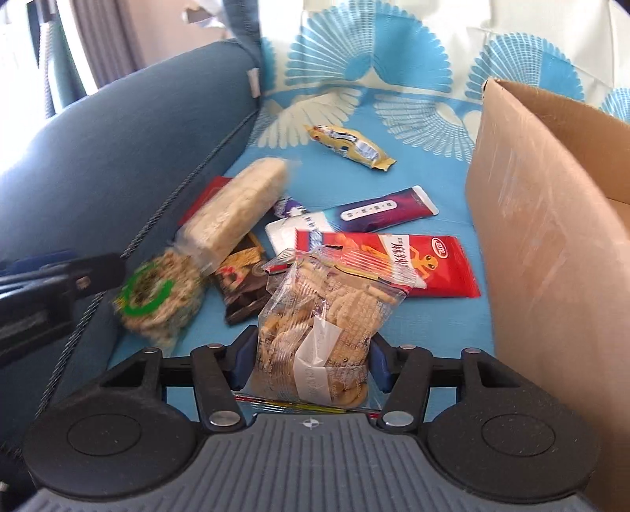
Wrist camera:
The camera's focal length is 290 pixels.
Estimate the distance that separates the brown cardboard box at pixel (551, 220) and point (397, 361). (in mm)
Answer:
105 mm
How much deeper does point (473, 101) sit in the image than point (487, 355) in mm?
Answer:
279 mm
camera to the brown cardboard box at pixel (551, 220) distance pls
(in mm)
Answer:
108 mm
